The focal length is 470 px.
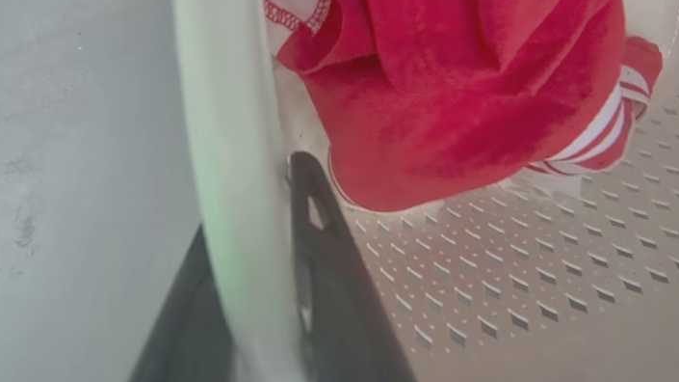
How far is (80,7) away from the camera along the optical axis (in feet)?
0.809

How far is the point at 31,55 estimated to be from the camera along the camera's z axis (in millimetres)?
250

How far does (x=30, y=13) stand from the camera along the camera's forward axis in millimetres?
241

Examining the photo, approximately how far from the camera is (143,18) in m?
0.257
